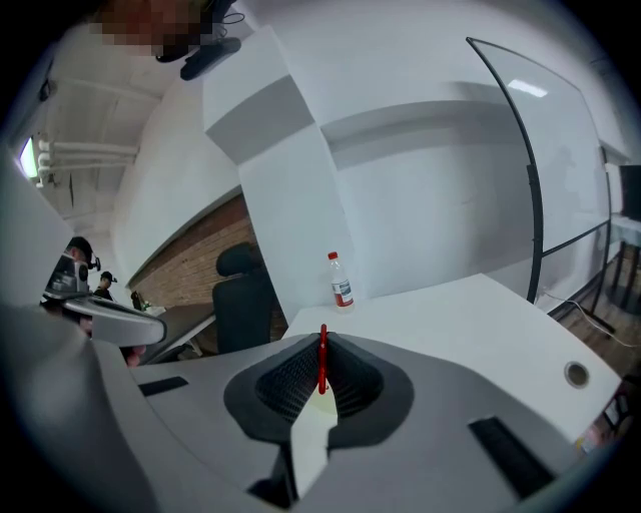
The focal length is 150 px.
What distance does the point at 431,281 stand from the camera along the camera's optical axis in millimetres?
653

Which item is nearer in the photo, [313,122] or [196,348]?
[313,122]

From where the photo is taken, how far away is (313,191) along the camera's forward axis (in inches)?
20.70

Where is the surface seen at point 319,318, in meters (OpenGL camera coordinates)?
(-0.009, -0.230, -0.539)

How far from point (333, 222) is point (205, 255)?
1.036 meters

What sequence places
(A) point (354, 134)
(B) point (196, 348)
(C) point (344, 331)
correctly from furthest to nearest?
(B) point (196, 348), (A) point (354, 134), (C) point (344, 331)

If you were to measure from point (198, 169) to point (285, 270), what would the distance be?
0.825 metres

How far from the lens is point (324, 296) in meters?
0.610

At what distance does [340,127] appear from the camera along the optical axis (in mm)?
513

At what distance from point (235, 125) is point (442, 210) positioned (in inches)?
36.97

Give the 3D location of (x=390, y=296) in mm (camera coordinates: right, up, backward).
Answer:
(259, -153, -543)

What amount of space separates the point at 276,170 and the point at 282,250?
327 millimetres

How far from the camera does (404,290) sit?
27.37 inches

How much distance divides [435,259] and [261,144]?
92.4cm

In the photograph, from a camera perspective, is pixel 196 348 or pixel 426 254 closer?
pixel 426 254

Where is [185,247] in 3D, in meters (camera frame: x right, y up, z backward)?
(-1.163, 0.071, -1.028)

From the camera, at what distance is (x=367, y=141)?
1.905ft

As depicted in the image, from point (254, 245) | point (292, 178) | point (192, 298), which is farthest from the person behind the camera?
point (192, 298)

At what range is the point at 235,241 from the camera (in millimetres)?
889

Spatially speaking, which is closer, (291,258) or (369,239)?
(291,258)

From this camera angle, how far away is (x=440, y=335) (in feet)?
0.946

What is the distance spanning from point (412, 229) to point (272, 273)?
2.174 ft

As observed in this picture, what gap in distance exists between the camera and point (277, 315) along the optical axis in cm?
89.3
